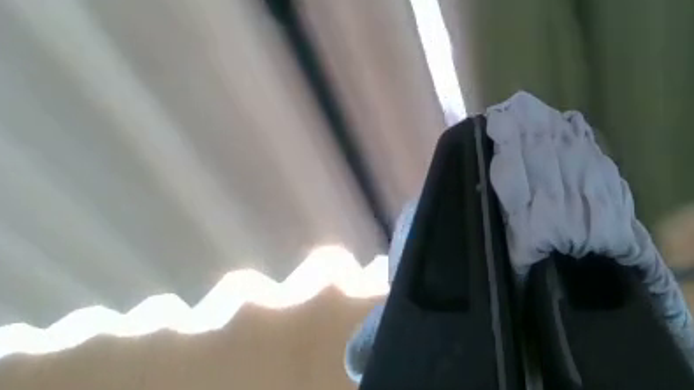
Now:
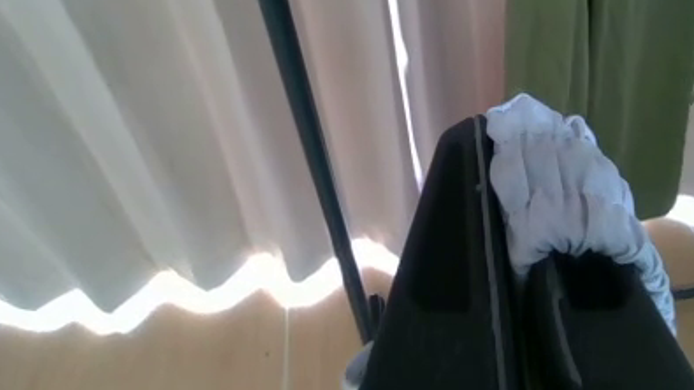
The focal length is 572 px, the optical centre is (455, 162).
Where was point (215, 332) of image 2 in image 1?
[290, 323]
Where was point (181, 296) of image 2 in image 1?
[256, 290]
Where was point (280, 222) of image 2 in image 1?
[338, 215]
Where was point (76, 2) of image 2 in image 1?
[114, 28]
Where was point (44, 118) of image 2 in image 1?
[105, 140]
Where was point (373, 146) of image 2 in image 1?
[420, 134]
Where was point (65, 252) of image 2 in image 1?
[145, 259]
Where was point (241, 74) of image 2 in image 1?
[280, 78]
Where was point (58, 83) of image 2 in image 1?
[111, 106]
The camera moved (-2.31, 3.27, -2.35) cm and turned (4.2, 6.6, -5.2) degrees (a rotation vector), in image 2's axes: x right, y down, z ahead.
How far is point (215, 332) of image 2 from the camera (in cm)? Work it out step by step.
Same point in image 1: (290, 323)
Lens distortion: small
Corrected for the turn = (290, 323) rotated by (-4.2, -6.6, 5.2) degrees = (194, 357)
Disparity in y = 357 − 332 = 25 px
Pixels from centre = 357 − 162 = 195 px
Depth = (focal length × move down − pixels from centre × move ahead) ÷ disparity = (572 × 3.27 − 195 × (-2.35)) ÷ 25 = (1870.44 − (-458.25)) ÷ 25 = 2328.69 ÷ 25 = 93.1 cm
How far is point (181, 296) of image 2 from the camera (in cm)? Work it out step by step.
Same point in image 1: (256, 290)
Lens distortion: small
Corrected for the turn = (256, 290) rotated by (-4.2, -6.6, 5.2) degrees = (160, 319)
Disparity in y = 319 − 296 = 23 px
Pixels from centre = 319 − 162 = 157 px
Depth = (focal length × move down − pixels from centre × move ahead) ÷ disparity = (572 × 3.27 − 157 × (-2.35)) ÷ 23 = (1870.44 − (-368.95)) ÷ 23 = 2239.39 ÷ 23 = 97.4 cm
